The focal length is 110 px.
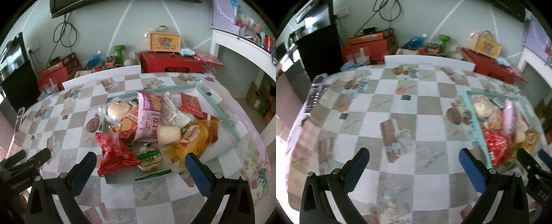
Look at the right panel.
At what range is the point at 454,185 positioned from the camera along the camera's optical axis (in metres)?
0.152

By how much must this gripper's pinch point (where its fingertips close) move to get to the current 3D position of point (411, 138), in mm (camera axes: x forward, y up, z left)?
(78, -5, 4)

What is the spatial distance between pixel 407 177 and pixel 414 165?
27mm

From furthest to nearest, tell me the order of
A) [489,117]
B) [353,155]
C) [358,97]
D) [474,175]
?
[358,97] > [489,117] > [353,155] > [474,175]

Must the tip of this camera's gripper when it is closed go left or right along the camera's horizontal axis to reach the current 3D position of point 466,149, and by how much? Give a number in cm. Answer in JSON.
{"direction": "right", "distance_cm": 5.4}

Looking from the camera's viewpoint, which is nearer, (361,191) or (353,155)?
(361,191)

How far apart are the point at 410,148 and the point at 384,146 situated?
5.2 cm

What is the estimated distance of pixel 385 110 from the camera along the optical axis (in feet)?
0.822

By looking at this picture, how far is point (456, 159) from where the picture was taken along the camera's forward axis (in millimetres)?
181

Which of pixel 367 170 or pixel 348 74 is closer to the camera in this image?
pixel 367 170

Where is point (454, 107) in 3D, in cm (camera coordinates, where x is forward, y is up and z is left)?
(26.3, 2.9, -10.8)

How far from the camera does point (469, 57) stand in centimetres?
47.7

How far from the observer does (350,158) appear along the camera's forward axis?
176 millimetres

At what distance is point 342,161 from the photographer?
0.171 metres

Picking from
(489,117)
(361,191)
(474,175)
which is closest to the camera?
(474,175)

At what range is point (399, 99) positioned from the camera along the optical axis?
10.76 inches

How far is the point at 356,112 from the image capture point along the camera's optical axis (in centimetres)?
24.4

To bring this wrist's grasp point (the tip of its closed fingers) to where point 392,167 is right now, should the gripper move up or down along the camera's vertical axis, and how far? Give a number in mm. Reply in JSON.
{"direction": "down", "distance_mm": 53}

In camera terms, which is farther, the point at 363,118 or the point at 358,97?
the point at 358,97

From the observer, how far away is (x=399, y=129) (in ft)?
0.723

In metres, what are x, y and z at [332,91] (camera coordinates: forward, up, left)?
(0.268, 0.089, 0.266)

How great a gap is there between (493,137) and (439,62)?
1.184ft

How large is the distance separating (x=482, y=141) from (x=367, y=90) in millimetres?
330

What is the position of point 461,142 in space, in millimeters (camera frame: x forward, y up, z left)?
(203, -50, -100)

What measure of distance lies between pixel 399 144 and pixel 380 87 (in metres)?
0.188

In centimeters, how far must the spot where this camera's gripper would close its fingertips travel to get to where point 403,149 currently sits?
7.1

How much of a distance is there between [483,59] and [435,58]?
1.088ft
